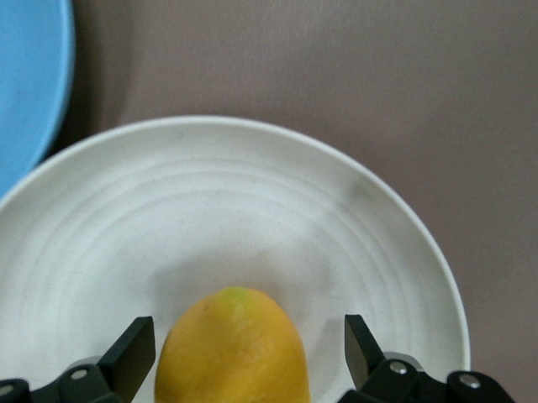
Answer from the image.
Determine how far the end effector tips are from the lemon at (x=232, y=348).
1.8 inches away.

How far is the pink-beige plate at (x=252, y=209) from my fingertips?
2.3 inches from the fingertips.

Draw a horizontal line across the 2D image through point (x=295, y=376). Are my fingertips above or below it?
The fingertips appear above point (x=295, y=376) in the 2D image.

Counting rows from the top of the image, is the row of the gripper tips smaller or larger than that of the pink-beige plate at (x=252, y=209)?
The row number is larger for the gripper tips.

